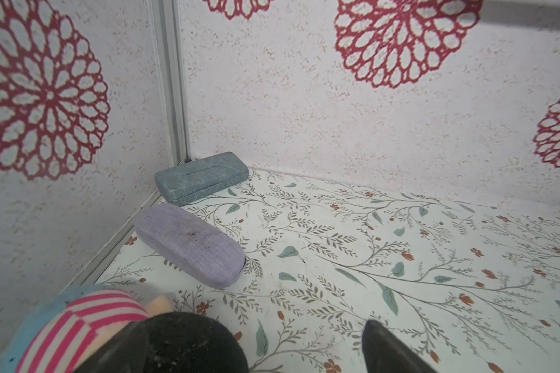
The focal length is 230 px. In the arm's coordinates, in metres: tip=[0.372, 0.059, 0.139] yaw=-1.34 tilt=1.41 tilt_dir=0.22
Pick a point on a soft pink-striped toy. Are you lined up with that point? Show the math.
Soft pink-striped toy: pixel (65, 329)
Where the gripper would land if it went straight down: below the image
Gap right in the image ≈ -0.130 m
Gap up in the image ≈ 0.033 m
Image right, in the arm's axes = (cos(yaw), sin(yaw)) = (cos(-1.34), sin(-1.34)) = (0.229, -0.973)
Image up, in the arm's axes = (-sin(yaw), cos(yaw)) = (0.973, 0.229)
Move = gap right * image right + gap up * image up = -0.130 * (0.229, -0.973) + 0.033 * (0.973, 0.229) = (0.002, 0.134) m
Goal = tip + move = (0.372, 0.059) + (0.002, 0.134) = (0.374, 0.193) m
Length of the move = sqrt(0.002^2 + 0.134^2) = 0.134 m
Lined up (within 0.02 m)? 0.134 >= 0.02, so no
